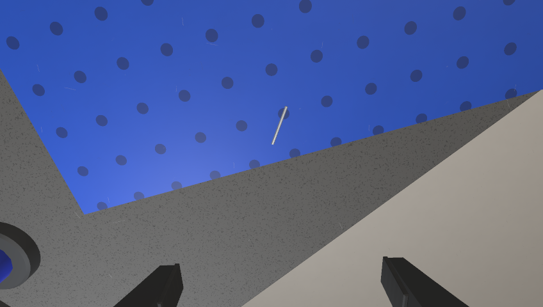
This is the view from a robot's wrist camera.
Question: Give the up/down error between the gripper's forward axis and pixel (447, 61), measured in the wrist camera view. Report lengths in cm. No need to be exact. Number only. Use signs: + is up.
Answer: 6

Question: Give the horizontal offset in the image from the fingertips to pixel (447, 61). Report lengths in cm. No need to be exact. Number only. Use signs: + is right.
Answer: 18

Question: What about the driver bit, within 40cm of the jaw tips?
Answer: yes

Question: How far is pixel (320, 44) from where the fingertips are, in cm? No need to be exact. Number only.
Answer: 25

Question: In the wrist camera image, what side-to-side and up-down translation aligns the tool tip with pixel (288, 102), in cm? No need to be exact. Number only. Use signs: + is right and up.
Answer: [1, 2]

